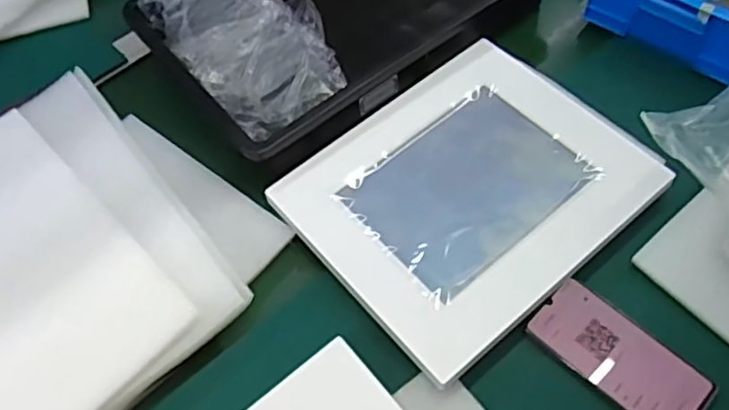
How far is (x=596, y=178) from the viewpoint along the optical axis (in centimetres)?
61.1

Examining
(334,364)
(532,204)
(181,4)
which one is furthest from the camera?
(181,4)

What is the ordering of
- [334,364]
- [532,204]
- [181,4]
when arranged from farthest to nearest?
[181,4], [532,204], [334,364]

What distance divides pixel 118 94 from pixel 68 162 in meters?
0.125

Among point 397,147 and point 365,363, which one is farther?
point 397,147

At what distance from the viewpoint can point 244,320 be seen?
59.7cm

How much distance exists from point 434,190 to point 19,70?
522mm

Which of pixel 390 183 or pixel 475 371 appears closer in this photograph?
pixel 475 371

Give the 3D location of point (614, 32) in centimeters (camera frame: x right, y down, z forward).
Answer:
(28.2, -19.5, 73.5)

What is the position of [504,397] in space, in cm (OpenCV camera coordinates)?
(11.5, 15.9, 54.2)

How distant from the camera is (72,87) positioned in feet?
2.317

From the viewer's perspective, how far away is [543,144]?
2.111ft

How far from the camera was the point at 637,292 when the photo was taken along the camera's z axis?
1.932 feet

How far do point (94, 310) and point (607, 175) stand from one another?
1.568ft

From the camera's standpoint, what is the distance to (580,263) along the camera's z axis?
57.3cm

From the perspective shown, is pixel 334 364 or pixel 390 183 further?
pixel 390 183

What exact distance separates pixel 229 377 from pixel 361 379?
126mm

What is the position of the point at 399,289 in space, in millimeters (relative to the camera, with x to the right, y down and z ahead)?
(31, 75, 581)

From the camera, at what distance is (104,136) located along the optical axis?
0.661 metres

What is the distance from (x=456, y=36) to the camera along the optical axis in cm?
70.8

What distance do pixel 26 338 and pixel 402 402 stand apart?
12.77 inches

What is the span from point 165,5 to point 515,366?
51.6cm

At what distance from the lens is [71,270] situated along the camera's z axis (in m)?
0.583
